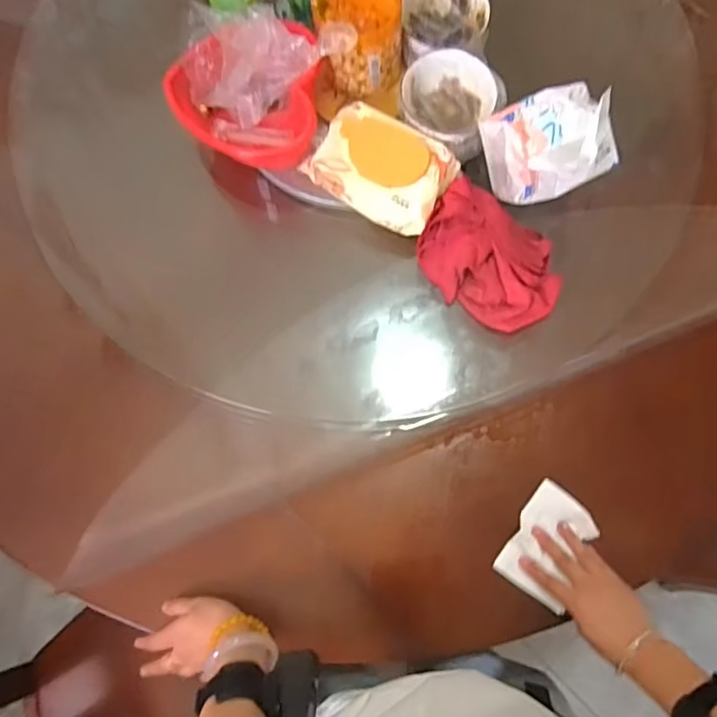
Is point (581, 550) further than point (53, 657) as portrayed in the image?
No

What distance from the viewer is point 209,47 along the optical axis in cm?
69.7

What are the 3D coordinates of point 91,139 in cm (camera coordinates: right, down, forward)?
(-33.4, -27.5, 79.2)

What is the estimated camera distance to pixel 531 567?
1.999 ft

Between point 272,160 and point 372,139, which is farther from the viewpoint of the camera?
point 272,160

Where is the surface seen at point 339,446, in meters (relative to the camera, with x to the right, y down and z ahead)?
(-0.020, 0.100, 0.658)

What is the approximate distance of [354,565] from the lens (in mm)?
637

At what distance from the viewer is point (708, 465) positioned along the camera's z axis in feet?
2.14

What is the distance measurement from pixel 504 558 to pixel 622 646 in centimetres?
14.2

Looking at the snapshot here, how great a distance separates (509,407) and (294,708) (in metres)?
0.38

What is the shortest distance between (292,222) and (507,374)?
0.41 metres

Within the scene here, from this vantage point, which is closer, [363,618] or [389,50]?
[363,618]

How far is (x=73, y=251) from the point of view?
2.478ft

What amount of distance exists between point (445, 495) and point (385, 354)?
175 millimetres

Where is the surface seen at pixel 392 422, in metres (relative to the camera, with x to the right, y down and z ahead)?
(0.041, 0.074, 0.667)

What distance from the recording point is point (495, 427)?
2.177ft

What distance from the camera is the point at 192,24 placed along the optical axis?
2.236ft

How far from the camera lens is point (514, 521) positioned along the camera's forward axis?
0.63m

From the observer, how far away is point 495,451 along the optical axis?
2.159 ft

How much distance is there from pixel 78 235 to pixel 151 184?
114 millimetres

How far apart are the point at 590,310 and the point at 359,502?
347 millimetres

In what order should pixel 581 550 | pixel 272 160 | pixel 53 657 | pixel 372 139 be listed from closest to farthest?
pixel 581 550, pixel 372 139, pixel 272 160, pixel 53 657

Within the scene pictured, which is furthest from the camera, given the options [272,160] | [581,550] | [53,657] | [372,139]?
[53,657]
